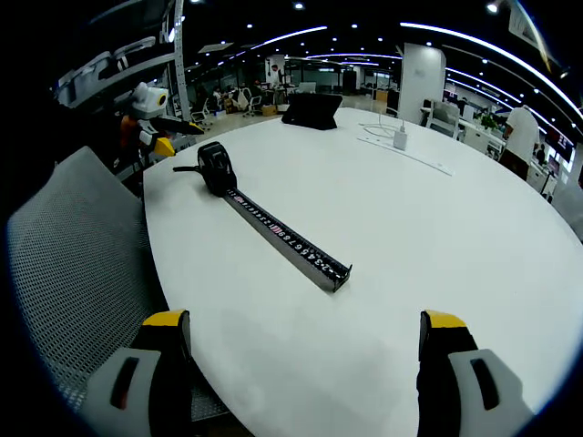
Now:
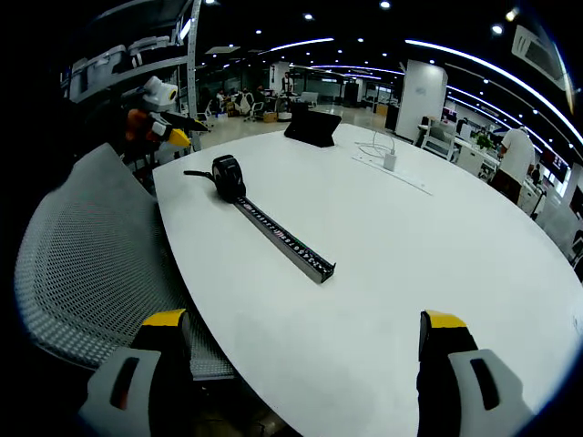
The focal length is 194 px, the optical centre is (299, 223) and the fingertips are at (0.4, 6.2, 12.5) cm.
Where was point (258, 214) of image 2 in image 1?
[250, 207]
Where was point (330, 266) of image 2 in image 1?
[344, 269]
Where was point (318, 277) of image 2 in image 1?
[329, 285]
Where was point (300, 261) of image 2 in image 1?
[304, 264]
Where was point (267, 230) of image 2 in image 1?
[261, 226]
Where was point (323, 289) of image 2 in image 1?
[335, 298]
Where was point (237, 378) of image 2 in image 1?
[227, 414]
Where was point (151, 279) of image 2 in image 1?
[133, 294]
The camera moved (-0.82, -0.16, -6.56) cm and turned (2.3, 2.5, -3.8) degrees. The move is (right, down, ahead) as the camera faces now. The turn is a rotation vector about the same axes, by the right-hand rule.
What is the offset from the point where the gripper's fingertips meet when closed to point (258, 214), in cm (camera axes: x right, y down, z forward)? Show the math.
Same point in image 1: (250, 207)
Lens distortion: small
Corrected for the turn = (250, 207) rotated by (-2.3, -2.5, 3.8) degrees = (242, 211)
Shift in x = 242 - 258 = -16 px
Pixels from centre = 242 - 299 = -57 px
Depth = (focal length * move right - pixels from centre * move ahead) / shift = (194 * (-0.82) - (-57) * (-6.56)) / (-16) = (-159.08 - 373.92) / (-16) = -533 / (-16) = 33.3 cm
Right of the camera ~ -7.1 cm
Down from the camera ~ -1.7 cm
From the fingertips = (right, down, depth) - fingertips = (-7.1, -1.7, 33.3) - (0.4, 6.2, 12.5) = (-7.5, -7.9, 20.8) cm
If I closed now, would that point be between the fingertips? no
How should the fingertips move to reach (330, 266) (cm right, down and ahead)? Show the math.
Same point in image 1: (344, 269)
Lens distortion: small
Corrected for the turn = (344, 269) rotated by (-2.3, -2.5, 3.8) degrees = (332, 279)
Shift in y = 279 - 266 = 13 px
Pixels from centre = 279 - 223 = 56 px
Depth = (focal length * move down - pixels from centre * move ahead) / shift = (194 * (-0.16) - 56 * (-6.56)) / 13 = (-31.04 - (-367.36)) / 13 = 336.32 / 13 = 25.9 cm
Right of the camera ~ 4.3 cm
Down from the camera ~ 5.8 cm
From the fingertips = (right, down, depth) - fingertips = (4.3, 5.8, 25.9) - (0.4, 6.2, 12.5) = (3.9, -0.4, 13.4) cm
If I closed now, would that point be between the fingertips? no
